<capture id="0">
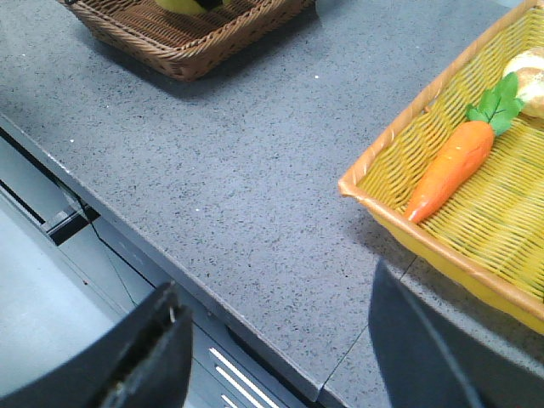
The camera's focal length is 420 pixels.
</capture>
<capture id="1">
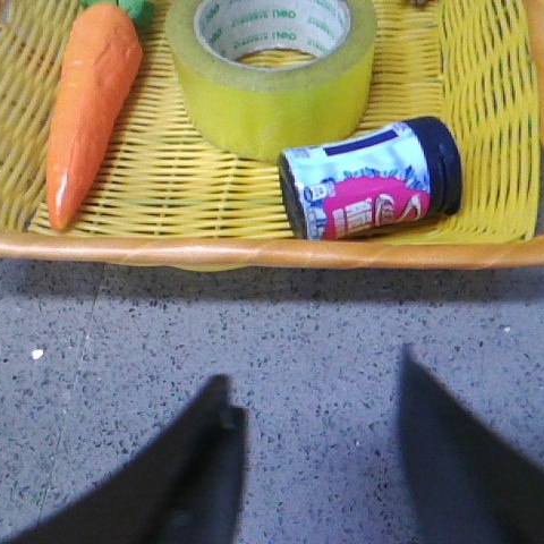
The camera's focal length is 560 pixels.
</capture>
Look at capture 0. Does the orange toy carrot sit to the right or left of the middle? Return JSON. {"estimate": "right"}
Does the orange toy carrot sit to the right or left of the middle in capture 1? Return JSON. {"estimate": "left"}
